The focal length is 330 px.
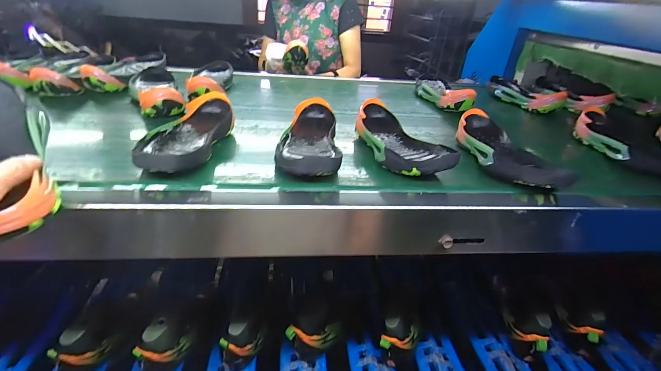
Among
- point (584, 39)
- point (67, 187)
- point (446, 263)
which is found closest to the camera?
point (67, 187)

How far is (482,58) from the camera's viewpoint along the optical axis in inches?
53.54

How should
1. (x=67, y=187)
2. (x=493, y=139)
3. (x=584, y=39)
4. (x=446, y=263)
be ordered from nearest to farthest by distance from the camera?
(x=67, y=187) → (x=493, y=139) → (x=446, y=263) → (x=584, y=39)

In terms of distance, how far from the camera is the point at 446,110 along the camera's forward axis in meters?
0.82

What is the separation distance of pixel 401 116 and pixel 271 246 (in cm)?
52.1

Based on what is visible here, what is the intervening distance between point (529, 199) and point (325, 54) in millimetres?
1135

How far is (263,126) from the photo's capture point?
0.62 m

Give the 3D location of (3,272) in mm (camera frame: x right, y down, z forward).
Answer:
(-703, 187, 702)

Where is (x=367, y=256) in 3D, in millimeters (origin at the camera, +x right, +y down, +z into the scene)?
(97, 188, 864)

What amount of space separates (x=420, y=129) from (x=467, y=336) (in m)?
0.49

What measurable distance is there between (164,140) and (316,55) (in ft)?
3.42

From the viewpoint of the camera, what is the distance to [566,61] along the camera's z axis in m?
1.01

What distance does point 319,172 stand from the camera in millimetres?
421

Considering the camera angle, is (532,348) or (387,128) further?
(532,348)

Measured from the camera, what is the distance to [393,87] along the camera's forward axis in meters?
0.97

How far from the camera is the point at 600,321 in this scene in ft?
2.28

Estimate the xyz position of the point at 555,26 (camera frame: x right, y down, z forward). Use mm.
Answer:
(683, -483, 990)

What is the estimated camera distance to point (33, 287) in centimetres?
72.7

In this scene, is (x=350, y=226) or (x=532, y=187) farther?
(x=350, y=226)

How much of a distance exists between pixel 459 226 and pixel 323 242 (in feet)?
1.48

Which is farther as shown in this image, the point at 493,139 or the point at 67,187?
the point at 493,139

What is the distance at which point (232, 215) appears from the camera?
0.97 meters

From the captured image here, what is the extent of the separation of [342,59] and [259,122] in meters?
0.93
